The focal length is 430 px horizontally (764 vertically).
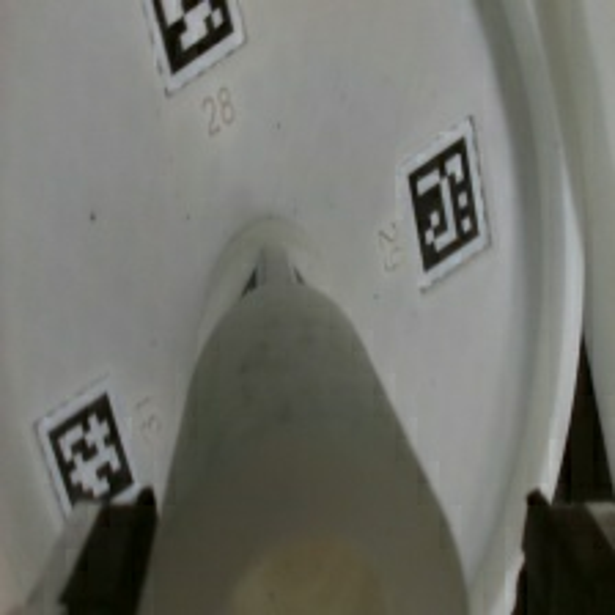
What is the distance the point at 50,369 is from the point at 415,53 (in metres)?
0.128

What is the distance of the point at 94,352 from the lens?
138mm

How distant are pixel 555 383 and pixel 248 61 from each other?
118 millimetres

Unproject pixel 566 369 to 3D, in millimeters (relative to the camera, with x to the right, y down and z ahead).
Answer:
(85, 13, 146)

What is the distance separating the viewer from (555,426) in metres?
0.150

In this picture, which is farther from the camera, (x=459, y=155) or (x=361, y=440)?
(x=459, y=155)

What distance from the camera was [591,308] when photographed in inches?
5.88

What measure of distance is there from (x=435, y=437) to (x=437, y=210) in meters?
0.047

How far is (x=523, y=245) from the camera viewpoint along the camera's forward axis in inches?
5.86

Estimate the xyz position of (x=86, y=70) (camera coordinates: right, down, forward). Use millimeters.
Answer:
(-65, -38, 126)

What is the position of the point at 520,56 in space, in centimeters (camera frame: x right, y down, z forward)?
(6.5, -4.3, 13.6)

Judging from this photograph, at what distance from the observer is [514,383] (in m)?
0.156

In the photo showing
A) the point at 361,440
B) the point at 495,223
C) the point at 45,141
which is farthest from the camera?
the point at 495,223

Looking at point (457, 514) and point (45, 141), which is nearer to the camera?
point (45, 141)

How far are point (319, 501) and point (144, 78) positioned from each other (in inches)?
4.12

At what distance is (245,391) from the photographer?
61 mm

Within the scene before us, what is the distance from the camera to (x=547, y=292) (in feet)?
0.485

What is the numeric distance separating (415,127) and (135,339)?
0.321 ft

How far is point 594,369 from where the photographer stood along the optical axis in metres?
0.158

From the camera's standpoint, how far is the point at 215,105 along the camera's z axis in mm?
132

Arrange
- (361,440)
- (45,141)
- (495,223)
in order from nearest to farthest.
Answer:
(361,440) → (45,141) → (495,223)

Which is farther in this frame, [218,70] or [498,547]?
[498,547]

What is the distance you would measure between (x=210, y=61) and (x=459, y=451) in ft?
0.375
